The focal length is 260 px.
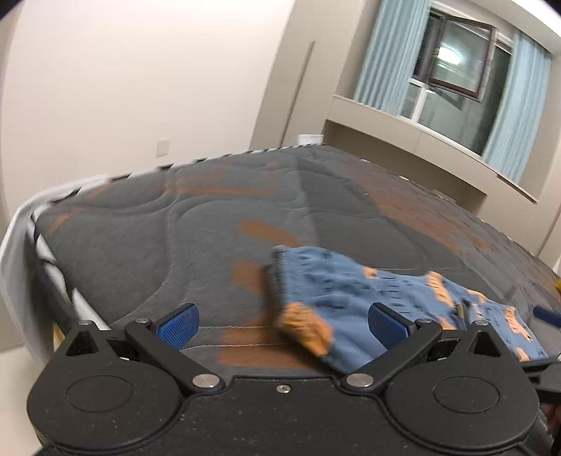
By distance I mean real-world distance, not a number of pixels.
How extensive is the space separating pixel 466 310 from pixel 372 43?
7.837 feet

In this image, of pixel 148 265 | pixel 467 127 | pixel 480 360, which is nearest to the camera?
pixel 480 360

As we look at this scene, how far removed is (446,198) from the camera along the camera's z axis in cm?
200.4

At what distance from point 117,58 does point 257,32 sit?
1045 millimetres

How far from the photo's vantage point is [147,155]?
123.9 centimetres

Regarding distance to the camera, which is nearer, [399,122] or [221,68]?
[221,68]

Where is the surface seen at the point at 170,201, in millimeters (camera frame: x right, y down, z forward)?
(-158, -57, 336)

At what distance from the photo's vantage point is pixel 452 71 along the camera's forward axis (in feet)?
5.742

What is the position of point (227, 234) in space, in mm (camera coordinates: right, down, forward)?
(-65, -9, 297)

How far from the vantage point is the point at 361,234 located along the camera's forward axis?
16.91 inches

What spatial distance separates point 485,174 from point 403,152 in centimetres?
73.4

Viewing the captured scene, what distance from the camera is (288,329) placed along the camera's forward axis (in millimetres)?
187

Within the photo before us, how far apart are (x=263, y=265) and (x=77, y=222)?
216 mm

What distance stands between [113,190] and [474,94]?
2.440 meters

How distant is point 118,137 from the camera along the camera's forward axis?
1.022 metres

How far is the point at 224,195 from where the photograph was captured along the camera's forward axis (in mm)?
398

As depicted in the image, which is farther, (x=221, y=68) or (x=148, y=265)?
(x=221, y=68)

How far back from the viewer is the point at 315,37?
1.517m

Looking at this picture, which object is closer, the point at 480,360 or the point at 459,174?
the point at 480,360

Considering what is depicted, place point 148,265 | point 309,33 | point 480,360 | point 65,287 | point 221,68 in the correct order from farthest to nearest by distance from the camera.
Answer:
point 309,33
point 221,68
point 148,265
point 65,287
point 480,360

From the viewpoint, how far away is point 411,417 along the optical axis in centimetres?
4.6

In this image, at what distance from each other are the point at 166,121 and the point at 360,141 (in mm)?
1554

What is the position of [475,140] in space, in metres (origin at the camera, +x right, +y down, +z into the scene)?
(1.936, -1.040, 1.990)
